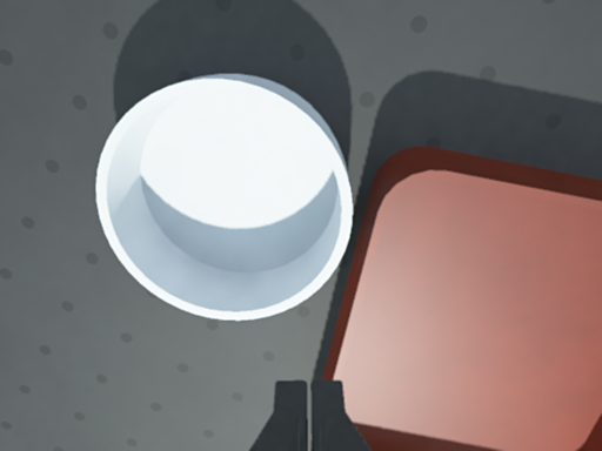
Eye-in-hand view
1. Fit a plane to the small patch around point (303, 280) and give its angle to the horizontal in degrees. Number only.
88
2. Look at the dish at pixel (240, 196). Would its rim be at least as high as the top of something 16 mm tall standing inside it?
yep
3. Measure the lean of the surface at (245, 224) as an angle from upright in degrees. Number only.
90
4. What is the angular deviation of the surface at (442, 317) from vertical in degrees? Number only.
90
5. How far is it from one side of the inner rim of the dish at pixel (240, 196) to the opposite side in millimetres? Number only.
97
